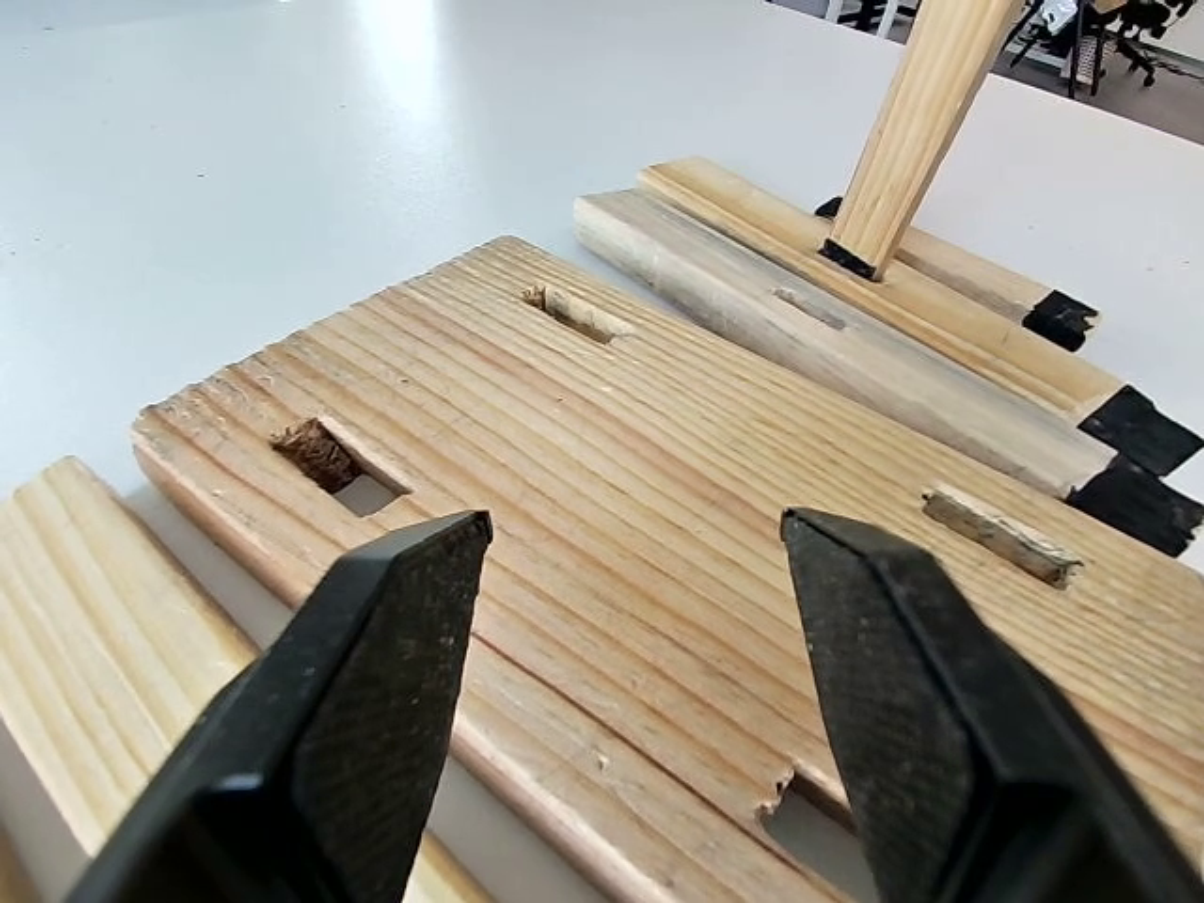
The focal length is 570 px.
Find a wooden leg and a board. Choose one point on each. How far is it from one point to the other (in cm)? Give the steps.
Wooden leg: pixel (954, 42), depth ≈ 19.8 cm
Board: pixel (642, 713), depth ≈ 11.4 cm
Offset across the image ≈ 23.0 cm
Depth offset = 19.8 - 11.4 = 8.4 cm
Straight-line distance = sqrt(offset across the image^2 + depth offset^2) = sqrt(23.0^2 + 8.4^2) = 24.5 cm
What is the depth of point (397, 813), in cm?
6.8
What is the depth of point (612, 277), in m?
0.255
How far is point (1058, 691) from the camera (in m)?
0.056
